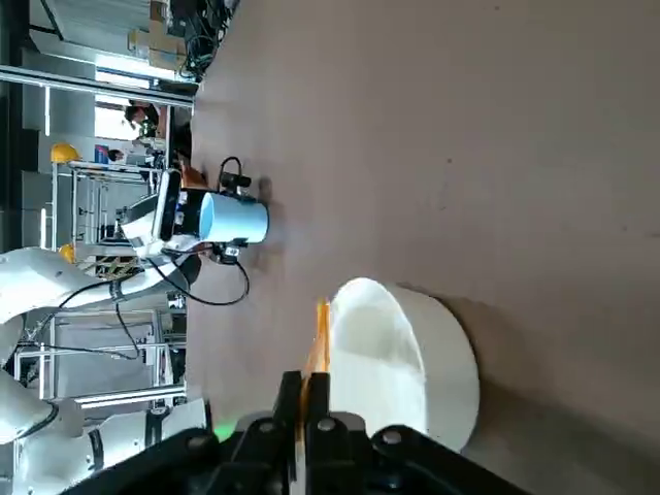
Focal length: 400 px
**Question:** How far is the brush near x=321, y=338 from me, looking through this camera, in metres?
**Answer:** 0.185 metres

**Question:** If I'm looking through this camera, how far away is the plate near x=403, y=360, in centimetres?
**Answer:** 25.2 centimetres

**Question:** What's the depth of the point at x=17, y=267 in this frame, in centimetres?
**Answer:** 64.5 centimetres

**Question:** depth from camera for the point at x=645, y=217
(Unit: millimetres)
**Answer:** 145 millimetres

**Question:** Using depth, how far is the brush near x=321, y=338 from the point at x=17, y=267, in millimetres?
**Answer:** 685 millimetres

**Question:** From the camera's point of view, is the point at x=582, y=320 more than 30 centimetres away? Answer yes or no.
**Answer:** no

